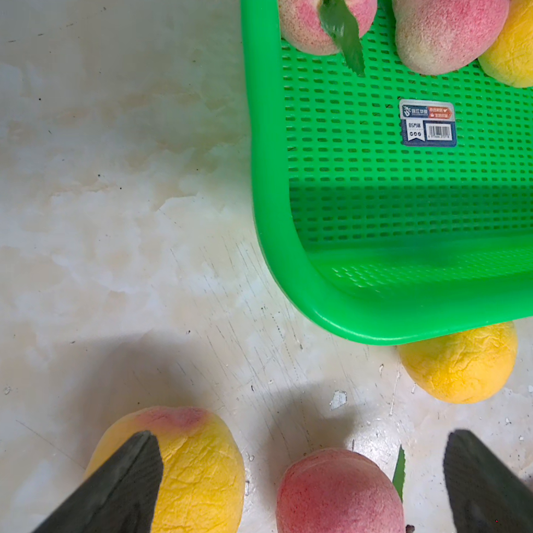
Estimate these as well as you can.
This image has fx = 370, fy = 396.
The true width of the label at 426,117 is three centimetres.
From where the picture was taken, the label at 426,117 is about twenty-nine centimetres away.
